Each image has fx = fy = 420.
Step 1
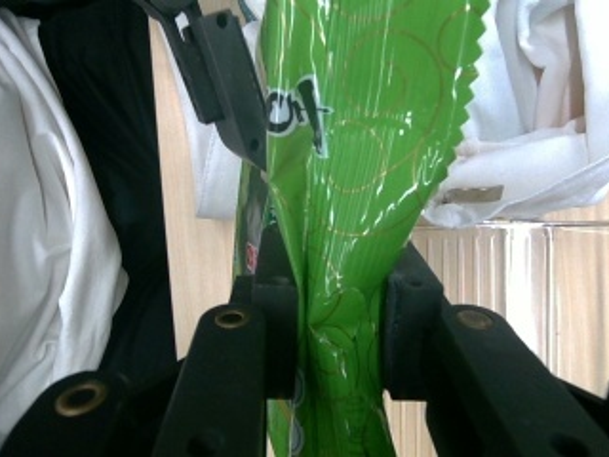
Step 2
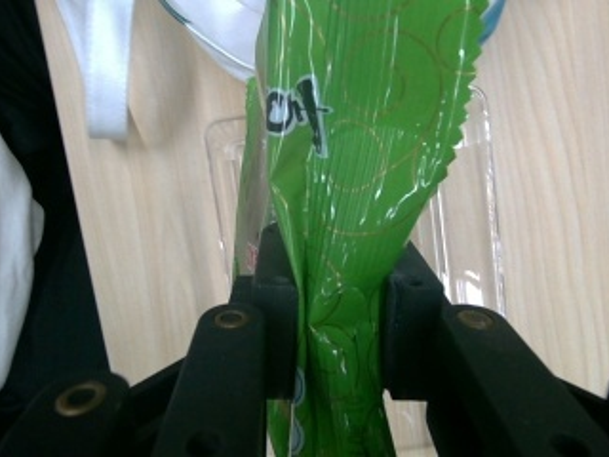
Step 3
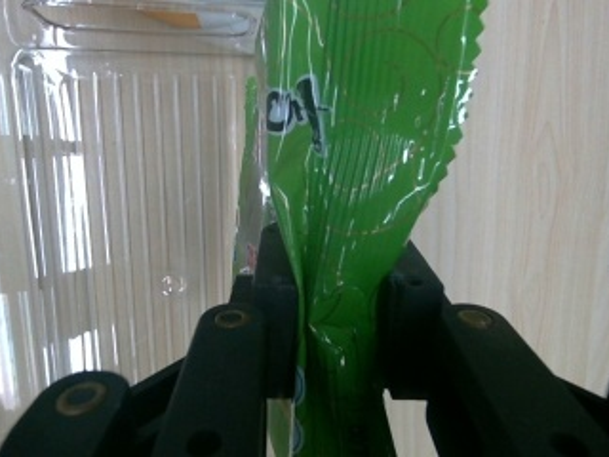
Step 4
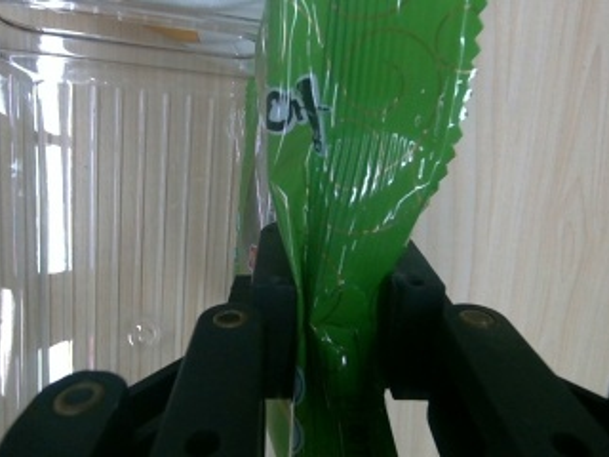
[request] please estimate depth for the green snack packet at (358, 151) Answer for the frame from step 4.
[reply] 2.8 inches
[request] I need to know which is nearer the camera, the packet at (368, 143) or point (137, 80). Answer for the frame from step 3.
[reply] the packet at (368, 143)
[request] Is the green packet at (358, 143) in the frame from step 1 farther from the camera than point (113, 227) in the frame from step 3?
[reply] no
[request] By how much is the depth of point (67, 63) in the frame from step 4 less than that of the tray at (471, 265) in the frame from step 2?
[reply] 5.3 inches
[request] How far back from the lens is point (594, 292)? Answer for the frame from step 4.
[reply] 10.2 inches
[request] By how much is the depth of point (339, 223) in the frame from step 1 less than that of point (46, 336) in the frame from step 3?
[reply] 6.1 inches
